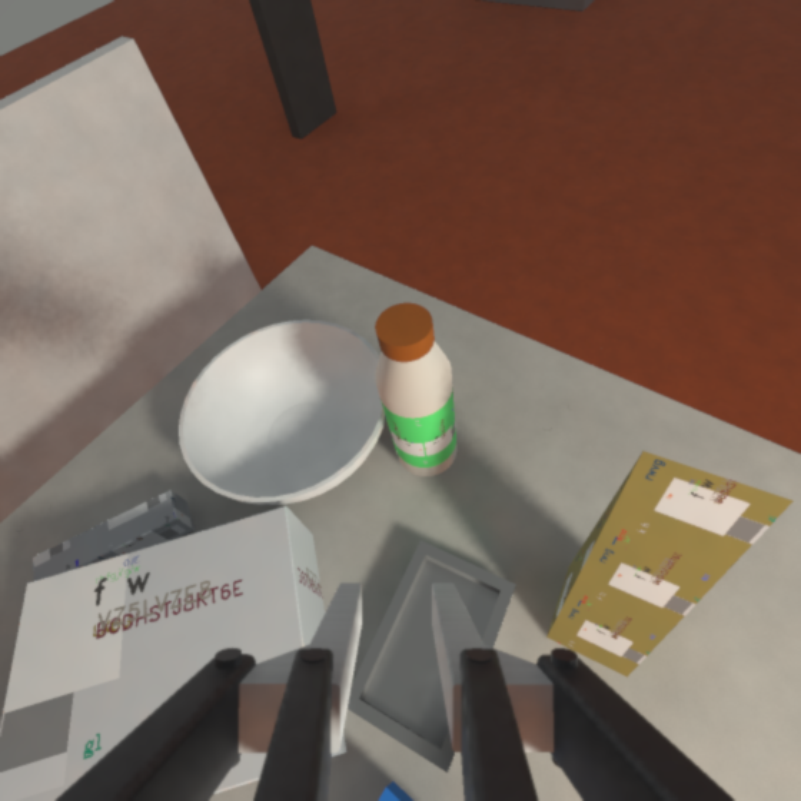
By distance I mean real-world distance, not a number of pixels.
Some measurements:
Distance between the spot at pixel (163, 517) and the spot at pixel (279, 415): 11.2 centimetres
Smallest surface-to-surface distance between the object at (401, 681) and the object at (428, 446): 5.2 centimetres
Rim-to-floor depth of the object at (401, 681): 1.1 centimetres
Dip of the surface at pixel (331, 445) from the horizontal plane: 2 degrees
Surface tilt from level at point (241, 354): 74 degrees
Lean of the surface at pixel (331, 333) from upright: 15 degrees
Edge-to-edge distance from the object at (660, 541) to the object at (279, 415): 13.8 centimetres
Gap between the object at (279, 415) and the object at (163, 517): 3.2 centimetres
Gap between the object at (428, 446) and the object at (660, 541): 10.3 centimetres
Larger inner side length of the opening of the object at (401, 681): 8.6 centimetres
